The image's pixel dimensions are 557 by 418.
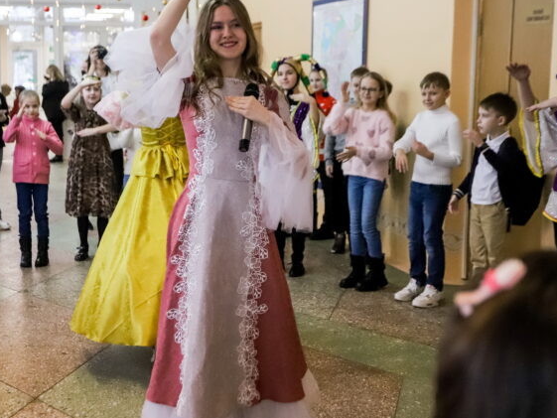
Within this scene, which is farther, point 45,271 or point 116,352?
point 45,271

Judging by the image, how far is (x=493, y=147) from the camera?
13.5 feet

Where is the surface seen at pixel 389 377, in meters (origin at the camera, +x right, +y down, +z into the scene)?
(0.50, 0.77, 3.19)

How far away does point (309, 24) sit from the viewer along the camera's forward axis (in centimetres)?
637

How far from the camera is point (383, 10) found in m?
5.37

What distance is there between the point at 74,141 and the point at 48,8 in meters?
6.58

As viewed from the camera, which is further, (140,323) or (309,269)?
(309,269)

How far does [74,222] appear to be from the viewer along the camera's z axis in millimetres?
6242

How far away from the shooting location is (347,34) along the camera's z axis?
5784mm

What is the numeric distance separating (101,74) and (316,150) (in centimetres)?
161

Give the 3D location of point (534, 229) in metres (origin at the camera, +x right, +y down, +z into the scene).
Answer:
(1.66, 0.14, 4.67)

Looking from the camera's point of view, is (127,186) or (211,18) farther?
(127,186)

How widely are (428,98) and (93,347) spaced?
2.44 meters

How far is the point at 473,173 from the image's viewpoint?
4230mm

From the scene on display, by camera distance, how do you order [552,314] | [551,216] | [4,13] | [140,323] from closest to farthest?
[552,314] → [140,323] → [551,216] → [4,13]

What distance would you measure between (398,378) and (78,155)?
2.73 meters

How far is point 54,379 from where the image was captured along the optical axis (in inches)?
117

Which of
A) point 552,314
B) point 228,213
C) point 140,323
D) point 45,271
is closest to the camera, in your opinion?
point 552,314

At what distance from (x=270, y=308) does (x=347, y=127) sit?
2803 mm

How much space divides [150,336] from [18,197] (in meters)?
2.25

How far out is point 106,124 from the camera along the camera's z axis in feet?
15.2

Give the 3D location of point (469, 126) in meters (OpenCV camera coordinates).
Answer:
(1.31, -0.57, 4.91)

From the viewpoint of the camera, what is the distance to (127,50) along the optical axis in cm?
225
